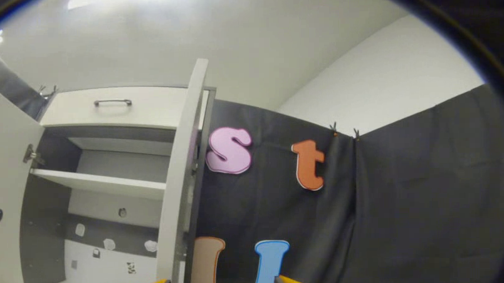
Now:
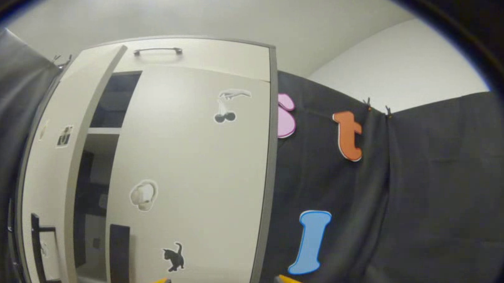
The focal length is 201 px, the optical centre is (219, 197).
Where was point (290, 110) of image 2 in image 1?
[247, 145]
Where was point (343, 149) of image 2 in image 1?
[302, 179]
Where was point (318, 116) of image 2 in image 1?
[276, 148]
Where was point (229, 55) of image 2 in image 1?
[171, 104]
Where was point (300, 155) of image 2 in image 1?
[255, 189]
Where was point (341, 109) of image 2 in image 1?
[302, 139]
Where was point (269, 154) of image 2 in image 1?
[193, 198]
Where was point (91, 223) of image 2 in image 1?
[68, 247]
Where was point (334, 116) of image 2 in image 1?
[293, 147]
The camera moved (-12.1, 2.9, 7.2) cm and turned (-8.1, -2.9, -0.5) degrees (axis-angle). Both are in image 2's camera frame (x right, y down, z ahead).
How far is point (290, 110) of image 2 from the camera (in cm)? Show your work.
Match in image 1: (247, 145)
Lens distortion: too large to triangulate
Depth ≈ 69.0 cm
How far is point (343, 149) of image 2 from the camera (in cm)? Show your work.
Match in image 1: (302, 179)
Lens distortion: too large to triangulate
Depth ≈ 72.3 cm
